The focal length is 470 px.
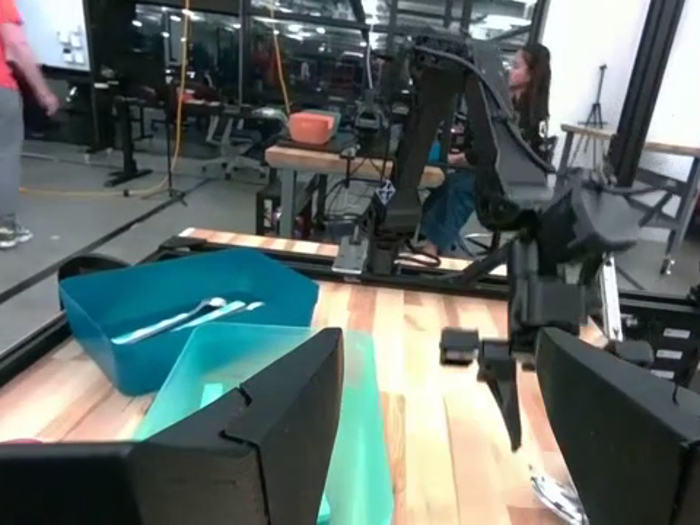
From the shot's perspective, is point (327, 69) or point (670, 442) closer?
point (670, 442)

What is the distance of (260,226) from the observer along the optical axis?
8.749ft

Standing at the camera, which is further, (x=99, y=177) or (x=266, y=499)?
(x=99, y=177)

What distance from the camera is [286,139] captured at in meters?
2.288

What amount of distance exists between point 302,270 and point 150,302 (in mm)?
248

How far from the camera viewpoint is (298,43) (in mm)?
4288

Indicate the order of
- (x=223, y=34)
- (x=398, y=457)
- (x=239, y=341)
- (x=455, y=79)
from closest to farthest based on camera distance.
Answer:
(x=398, y=457) < (x=239, y=341) < (x=455, y=79) < (x=223, y=34)

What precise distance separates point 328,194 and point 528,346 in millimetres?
2732

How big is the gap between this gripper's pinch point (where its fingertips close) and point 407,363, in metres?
0.494

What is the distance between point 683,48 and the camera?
3287 millimetres

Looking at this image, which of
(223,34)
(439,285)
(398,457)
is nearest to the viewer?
(398,457)

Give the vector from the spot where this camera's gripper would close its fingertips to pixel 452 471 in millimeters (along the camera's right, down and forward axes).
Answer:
(74, 172, 316)

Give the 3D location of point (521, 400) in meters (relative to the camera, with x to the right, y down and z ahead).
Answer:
(0.199, 0.160, 0.530)

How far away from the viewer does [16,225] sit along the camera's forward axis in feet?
9.692

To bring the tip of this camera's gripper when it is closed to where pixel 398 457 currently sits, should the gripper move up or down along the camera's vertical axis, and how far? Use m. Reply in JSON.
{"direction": "down", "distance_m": 0.162}

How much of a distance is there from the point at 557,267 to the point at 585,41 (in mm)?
4732

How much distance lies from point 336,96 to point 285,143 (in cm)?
245.7

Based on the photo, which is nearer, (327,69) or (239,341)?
(239,341)

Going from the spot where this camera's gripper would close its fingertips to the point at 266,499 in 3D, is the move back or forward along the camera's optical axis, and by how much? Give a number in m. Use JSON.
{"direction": "back", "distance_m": 0.045}

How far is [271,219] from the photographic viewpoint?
263.0 cm

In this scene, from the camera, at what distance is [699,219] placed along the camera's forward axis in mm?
3729

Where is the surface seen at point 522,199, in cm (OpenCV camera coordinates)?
(16.7, -6.1, 44.2)

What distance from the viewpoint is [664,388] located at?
69mm

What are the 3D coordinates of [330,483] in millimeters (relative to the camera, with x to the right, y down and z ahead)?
(-16, 188, 402)

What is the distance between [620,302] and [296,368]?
0.840 m

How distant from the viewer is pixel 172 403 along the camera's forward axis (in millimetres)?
416

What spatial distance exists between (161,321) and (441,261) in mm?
475
